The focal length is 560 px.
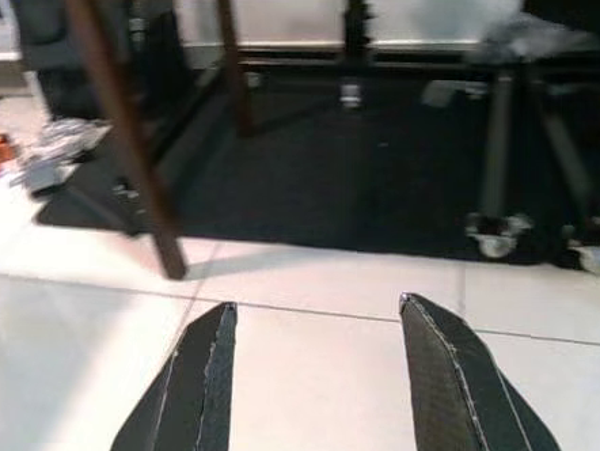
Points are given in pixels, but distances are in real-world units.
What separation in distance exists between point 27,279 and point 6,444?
41.8cm

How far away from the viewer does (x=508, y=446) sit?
72 mm

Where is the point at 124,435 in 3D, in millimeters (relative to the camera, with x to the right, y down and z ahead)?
(-25, 30, 77)

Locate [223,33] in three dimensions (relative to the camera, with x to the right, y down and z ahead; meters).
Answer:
(-0.196, -0.489, 1.423)

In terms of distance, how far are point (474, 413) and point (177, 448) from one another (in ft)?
0.13

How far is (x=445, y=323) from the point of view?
0.303 feet

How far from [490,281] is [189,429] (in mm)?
1123

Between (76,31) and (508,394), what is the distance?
91.0 cm

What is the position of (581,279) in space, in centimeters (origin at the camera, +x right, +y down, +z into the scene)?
(55.1, 10.6, 110.8)

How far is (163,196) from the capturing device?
1067mm

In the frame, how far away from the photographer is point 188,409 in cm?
7.6

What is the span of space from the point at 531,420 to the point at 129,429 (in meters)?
0.06

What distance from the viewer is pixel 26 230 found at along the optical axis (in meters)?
1.37

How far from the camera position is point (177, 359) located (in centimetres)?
8.5

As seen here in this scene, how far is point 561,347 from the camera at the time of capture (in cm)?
98.4

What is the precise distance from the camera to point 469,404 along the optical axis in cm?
7.8

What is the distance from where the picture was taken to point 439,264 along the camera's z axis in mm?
1170
